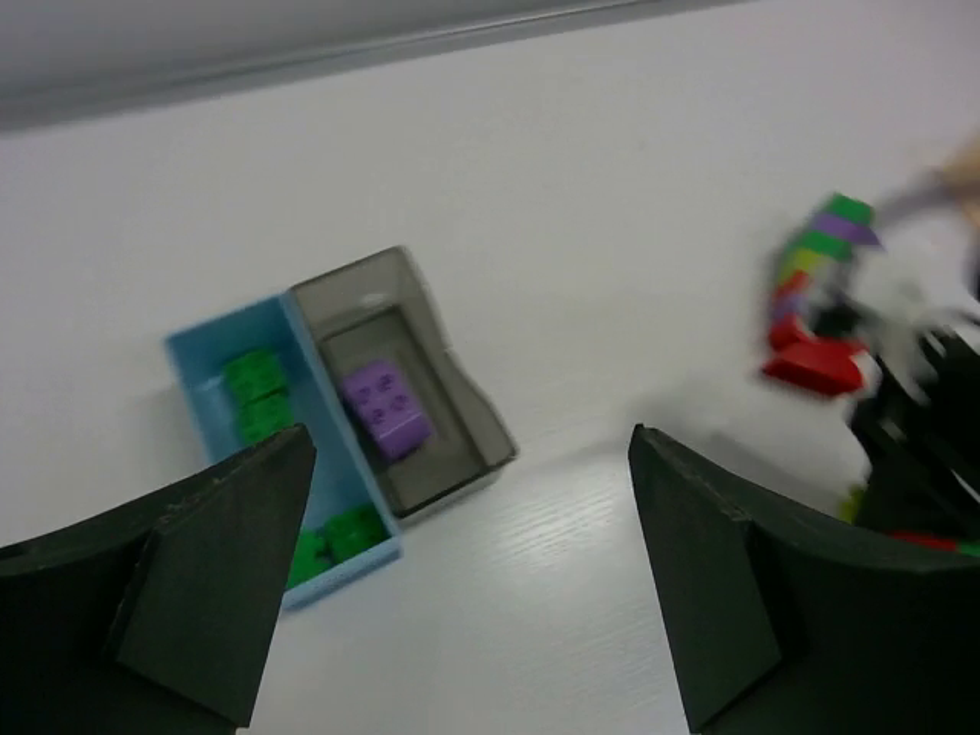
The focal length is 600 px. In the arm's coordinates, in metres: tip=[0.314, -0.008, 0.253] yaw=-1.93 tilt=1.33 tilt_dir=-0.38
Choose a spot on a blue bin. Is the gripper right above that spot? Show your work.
Blue bin: pixel (201, 369)
Where the gripper would land: (454, 576)
Gap right in the image ≈ -0.167 m
Gap up in the image ≈ 0.122 m
Image right, in the arm's axes = (cos(yaw), sin(yaw)) = (cos(-1.93), sin(-1.93)) = (-0.352, -0.936)
Image up, in the arm's axes = (-sin(yaw), cos(yaw)) = (0.936, -0.352)
Move = gap right × image right + gap up × image up = -0.167 × (-0.352, -0.936) + 0.122 × (0.936, -0.352) = (0.173, 0.113) m
New position = tip + move = (0.314, -0.008) + (0.173, 0.113) = (0.487, 0.105) m
Distance to move = √(0.173² + 0.113²) = 0.207 m
Lined up (within 0.02 m)? 0.207 ≥ 0.02, so no
